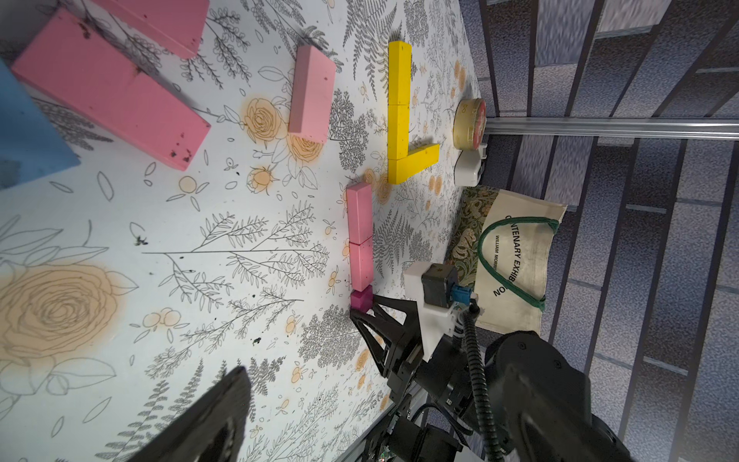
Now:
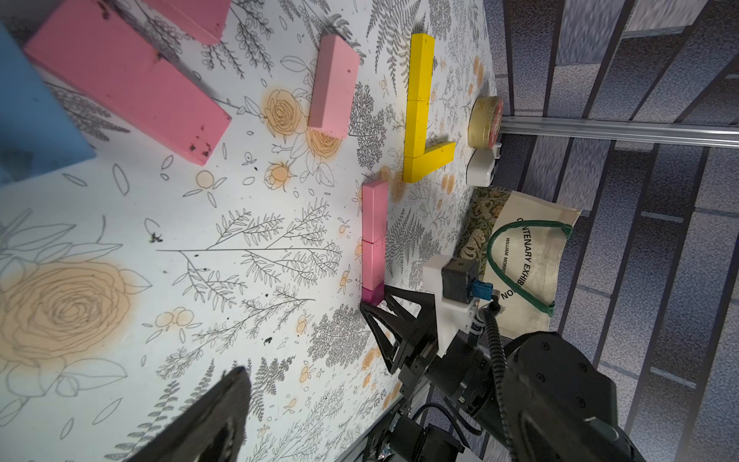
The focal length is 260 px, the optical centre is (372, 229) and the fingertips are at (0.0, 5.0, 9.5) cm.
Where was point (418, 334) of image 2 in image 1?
[406, 338]
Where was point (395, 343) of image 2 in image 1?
[385, 347]
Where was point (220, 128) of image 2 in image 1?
[200, 135]
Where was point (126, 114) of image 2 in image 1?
[108, 124]
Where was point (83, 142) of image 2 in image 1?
[68, 151]
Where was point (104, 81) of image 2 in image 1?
[86, 94]
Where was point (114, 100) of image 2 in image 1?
[96, 112]
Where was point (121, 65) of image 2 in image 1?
[101, 79]
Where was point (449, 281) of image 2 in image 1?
[429, 287]
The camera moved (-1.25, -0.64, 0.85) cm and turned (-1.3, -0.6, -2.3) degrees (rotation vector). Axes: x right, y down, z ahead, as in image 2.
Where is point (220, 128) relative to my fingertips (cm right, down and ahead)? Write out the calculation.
Same point in image 1: (200, 135)
Lens distortion: small
With the camera's turn undone = (200, 135) rotated by (1.3, 0.6, 2.3) degrees = (206, 122)
Shift in x = 206 − 220 = -14 px
Pixels from centre = 206 − 372 = -166 px
Depth = (focal length × move right − pixels from centre × move ahead) / shift = (260 × (-1.25) − (-166) × 0.85) / (-14) = (-325 − (-141.1)) / (-14) = -183.9 / (-14) = 13.1 cm
Right of the camera ≈ -7.7 cm
Down from the camera ≈ -4.8 cm
Offset = (right, down, depth) − fingertips = (-7.7, -4.8, 13.1) − (0.0, 5.0, 9.5) = (-7.7, -9.8, 3.6) cm
Between the fingers? no
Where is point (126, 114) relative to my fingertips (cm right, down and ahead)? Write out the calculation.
Same point in image 1: (108, 124)
Lens distortion: small
With the camera's turn undone = (108, 124) rotated by (1.3, 0.6, 2.3) degrees = (115, 108)
Shift in x = 115 − 126 = -11 px
Pixels from centre = 115 − 372 = -257 px
Depth = (focal length × move right − pixels from centre × move ahead) / shift = (260 × (-1.25) − (-257) × 0.85) / (-11) = (-325 − (-218.45)) / (-11) = -106.55 / (-11) = 9.7 cm
Right of the camera ≈ -9.3 cm
Down from the camera ≈ -4.0 cm
Offset = (right, down, depth) − fingertips = (-9.3, -4.0, 9.7) − (0.0, 5.0, 9.5) = (-9.3, -9.0, 0.2) cm
Between the fingers? no
